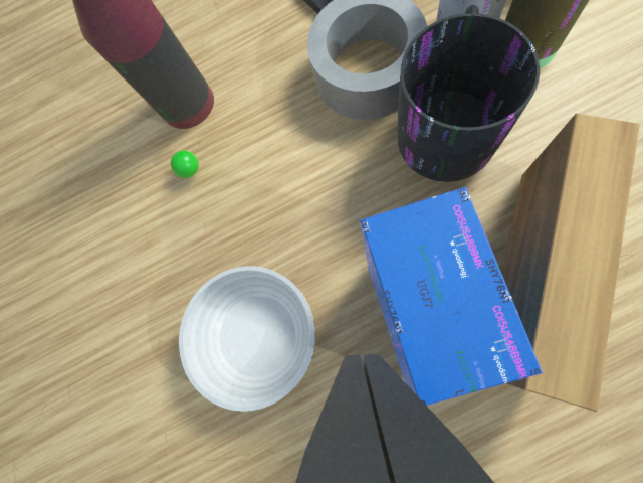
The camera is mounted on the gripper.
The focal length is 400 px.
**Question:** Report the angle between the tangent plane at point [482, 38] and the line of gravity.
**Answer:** 0°

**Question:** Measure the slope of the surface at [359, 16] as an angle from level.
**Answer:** 90°

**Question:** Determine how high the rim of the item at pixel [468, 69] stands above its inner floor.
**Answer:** 9.1 centimetres

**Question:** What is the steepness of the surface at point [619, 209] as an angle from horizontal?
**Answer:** 0°

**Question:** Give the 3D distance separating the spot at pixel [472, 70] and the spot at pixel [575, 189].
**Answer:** 15.9 centimetres

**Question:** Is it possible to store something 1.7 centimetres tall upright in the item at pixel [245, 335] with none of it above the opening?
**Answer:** yes

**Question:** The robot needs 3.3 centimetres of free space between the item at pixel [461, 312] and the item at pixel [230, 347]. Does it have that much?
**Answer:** yes

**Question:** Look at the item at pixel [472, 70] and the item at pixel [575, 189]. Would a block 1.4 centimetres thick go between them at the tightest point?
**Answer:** yes

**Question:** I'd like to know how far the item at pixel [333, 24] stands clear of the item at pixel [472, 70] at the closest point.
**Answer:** 0.5 centimetres

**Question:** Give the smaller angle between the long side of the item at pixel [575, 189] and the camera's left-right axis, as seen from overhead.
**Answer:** 73°

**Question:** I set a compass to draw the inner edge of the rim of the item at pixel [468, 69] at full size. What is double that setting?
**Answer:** 9.3 centimetres

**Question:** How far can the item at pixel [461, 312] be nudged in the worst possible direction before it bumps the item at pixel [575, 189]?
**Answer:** 0.8 centimetres

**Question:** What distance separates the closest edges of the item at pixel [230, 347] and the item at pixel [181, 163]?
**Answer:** 11.7 centimetres

